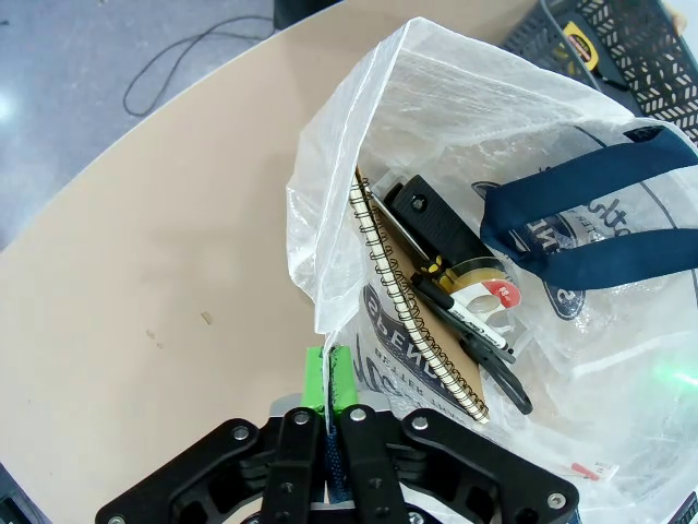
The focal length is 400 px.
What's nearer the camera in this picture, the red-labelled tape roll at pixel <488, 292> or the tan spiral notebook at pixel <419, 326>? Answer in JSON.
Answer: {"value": "tan spiral notebook"}
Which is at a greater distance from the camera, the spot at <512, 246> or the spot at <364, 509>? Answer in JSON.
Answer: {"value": "spot at <512, 246>"}
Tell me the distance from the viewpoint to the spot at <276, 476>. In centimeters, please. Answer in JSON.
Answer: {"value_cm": 8.0}
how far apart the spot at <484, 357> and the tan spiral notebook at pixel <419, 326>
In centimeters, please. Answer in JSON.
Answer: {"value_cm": 11.7}
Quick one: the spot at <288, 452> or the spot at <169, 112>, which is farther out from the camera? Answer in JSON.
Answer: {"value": "spot at <169, 112>"}
